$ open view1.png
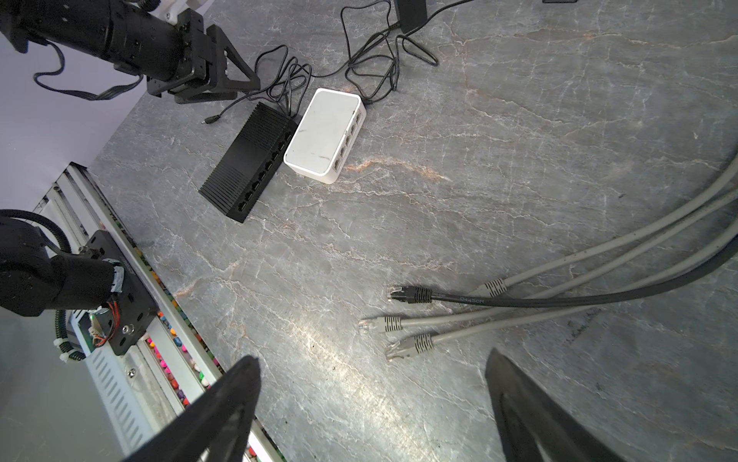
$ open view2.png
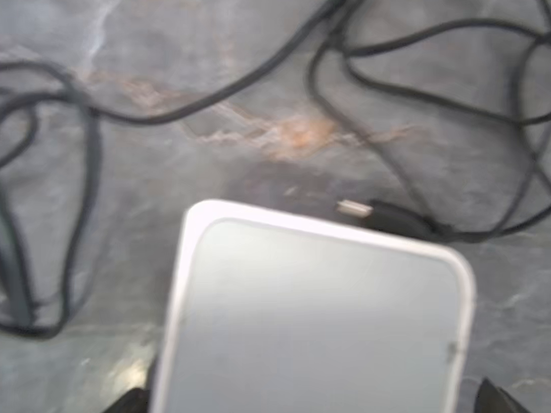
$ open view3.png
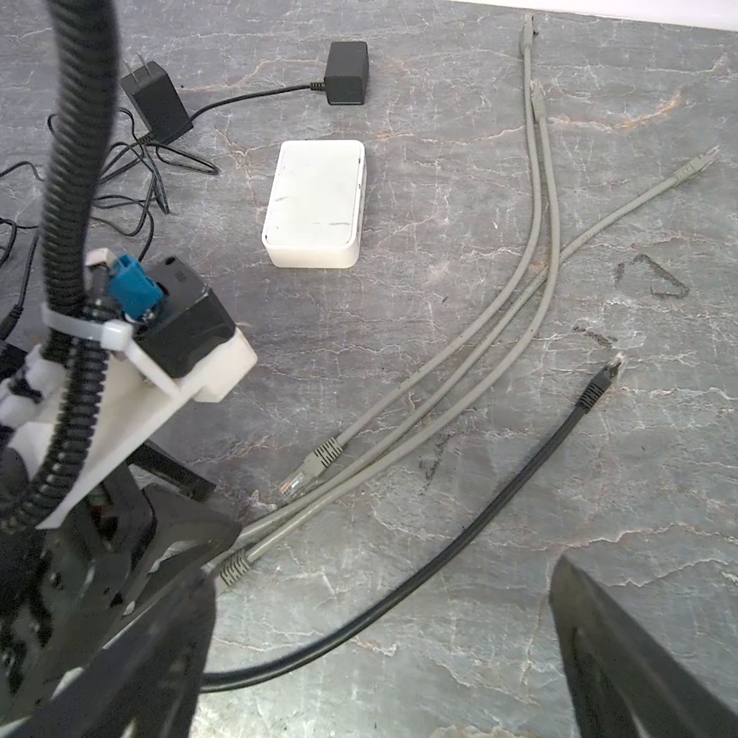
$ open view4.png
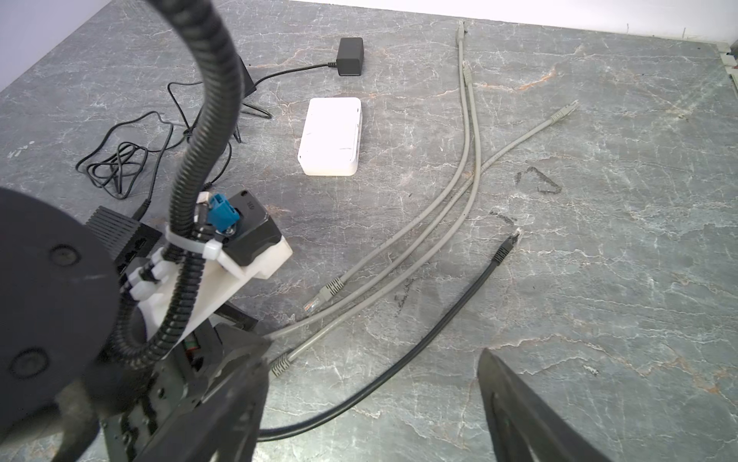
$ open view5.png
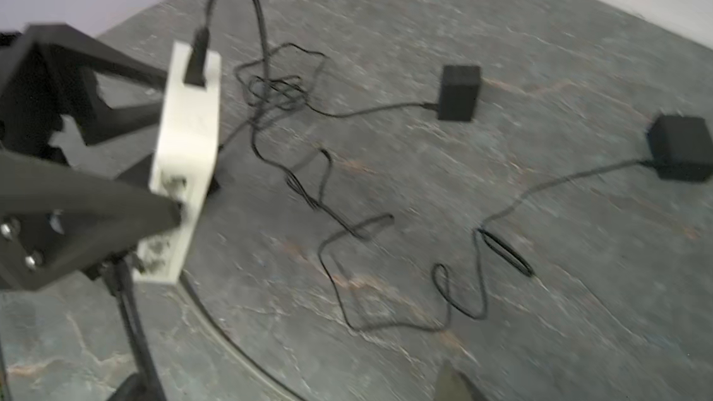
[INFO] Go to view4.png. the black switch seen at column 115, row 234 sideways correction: left: 27.2 cm
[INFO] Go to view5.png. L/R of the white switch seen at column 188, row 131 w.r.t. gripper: left
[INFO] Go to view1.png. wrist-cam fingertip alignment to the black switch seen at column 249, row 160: left: 15.4 cm; up: 0.5 cm
